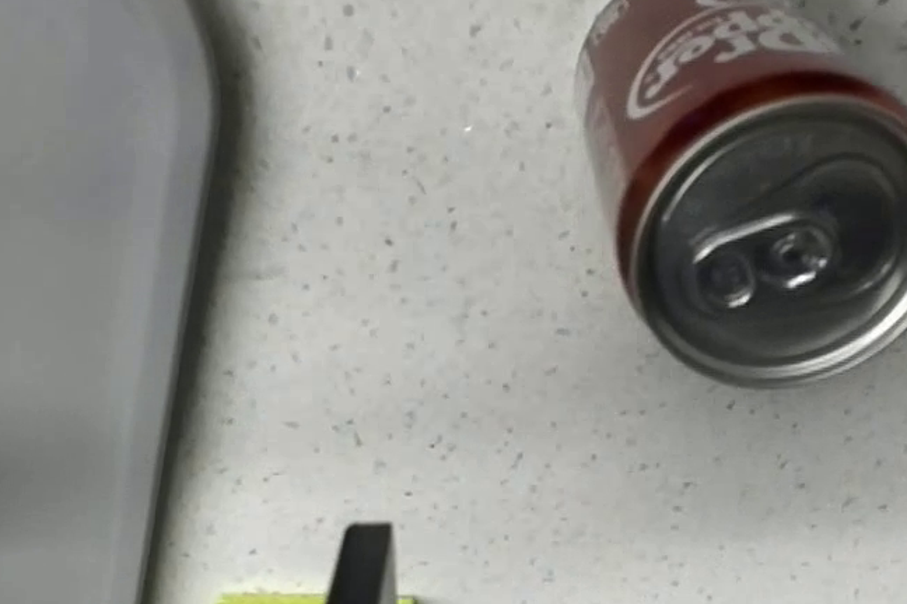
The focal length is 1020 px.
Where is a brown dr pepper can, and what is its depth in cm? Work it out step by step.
Pixel: (777, 197)
Edges: (630, 293), (854, 68)
Apparent span = √((854 - 630)² + (293 - 68)²) = 317 px
Real span ≈ 5.0 cm
Distance = focal length × real span / apparent span = 1020 × 5.0 / 317 = 16.1 cm
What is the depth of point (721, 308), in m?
0.18
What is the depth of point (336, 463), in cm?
32.8
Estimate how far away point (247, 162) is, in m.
0.27
